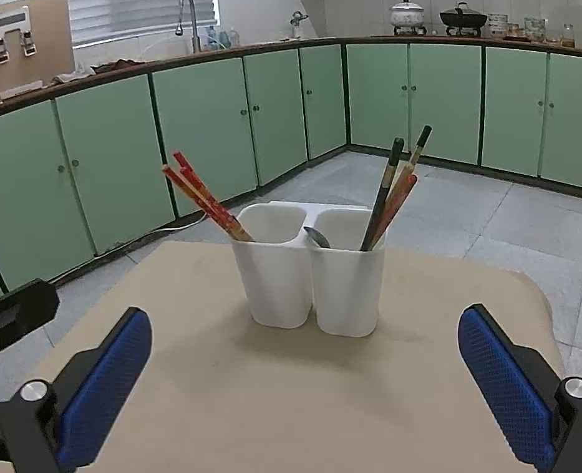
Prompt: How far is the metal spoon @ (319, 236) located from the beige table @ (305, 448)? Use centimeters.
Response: 18.1 cm

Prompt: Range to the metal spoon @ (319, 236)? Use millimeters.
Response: 334 mm

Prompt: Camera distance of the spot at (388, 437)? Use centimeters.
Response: 27.3 cm

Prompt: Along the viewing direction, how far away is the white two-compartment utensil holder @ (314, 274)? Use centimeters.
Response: 34.9 cm

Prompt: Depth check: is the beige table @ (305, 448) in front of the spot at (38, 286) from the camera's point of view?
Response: no

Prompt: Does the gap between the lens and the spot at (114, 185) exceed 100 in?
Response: no

